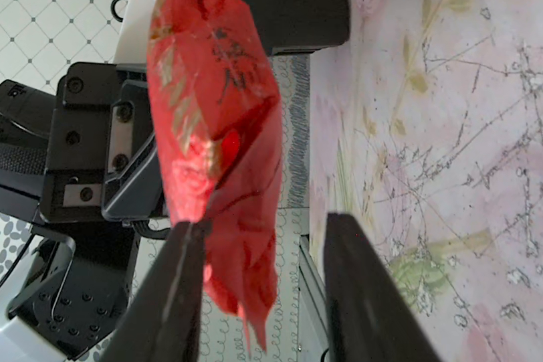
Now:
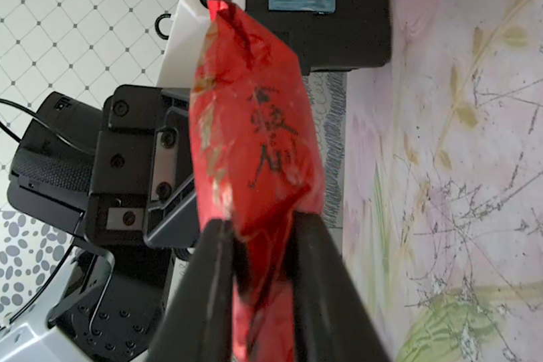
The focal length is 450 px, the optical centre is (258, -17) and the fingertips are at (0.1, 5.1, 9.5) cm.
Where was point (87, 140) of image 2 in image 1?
[42, 123]
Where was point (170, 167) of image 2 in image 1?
[126, 140]
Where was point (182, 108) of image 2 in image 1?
[137, 77]
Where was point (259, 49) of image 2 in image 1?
[213, 3]
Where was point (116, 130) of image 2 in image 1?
[70, 107]
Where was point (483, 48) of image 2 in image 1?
[432, 17]
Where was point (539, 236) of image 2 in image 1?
[483, 187]
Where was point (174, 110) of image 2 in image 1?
[129, 82]
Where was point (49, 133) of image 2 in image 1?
[3, 120]
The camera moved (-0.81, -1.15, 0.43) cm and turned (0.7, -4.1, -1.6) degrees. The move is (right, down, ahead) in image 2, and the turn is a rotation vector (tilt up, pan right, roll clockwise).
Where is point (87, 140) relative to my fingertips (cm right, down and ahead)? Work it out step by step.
Same point in image 1: (42, 123)
Lens distortion: small
Without the rotation = (42, 123) rotated by (-0.7, 4.1, 1.6) degrees = (76, 119)
Disparity in y = 119 - 140 = -21 px
Pixels from centre = 119 - (-17) = 136 px
Depth = (focal length × move down - pixels from centre × move ahead) / disparity = (450 × (-1.15) - 136 × 0.43) / (-21) = (-517.5 - 58.48) / (-21) = -575.98 / (-21) = 27.4 cm
Right of the camera ≈ -10.4 cm
Down from the camera ≈ 8.9 cm
From the fingertips = (right, down, depth) - fingertips = (-10.4, 8.9, 27.4) - (0.1, 5.1, 9.5) = (-10.5, 3.8, 17.9) cm
Between the fingers? no
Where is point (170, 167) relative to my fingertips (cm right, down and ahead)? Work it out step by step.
Same point in image 1: (126, 140)
Lens distortion: small
Without the rotation = (126, 140) rotated by (-0.7, 4.1, 1.6) degrees = (156, 140)
Disparity in y = 140 - 167 = -27 px
Pixels from centre = 140 - (-17) = 157 px
Depth = (focal length × move down - pixels from centre × move ahead) / disparity = (450 × (-1.15) - 157 × 0.43) / (-27) = (-517.5 - 67.51) / (-27) = -585.01 / (-27) = 21.7 cm
Right of the camera ≈ -4.3 cm
Down from the camera ≈ 8.3 cm
From the fingertips = (right, down, depth) - fingertips = (-4.3, 8.3, 21.7) - (0.1, 5.1, 9.5) = (-4.4, 3.2, 12.2) cm
Between the fingers? no
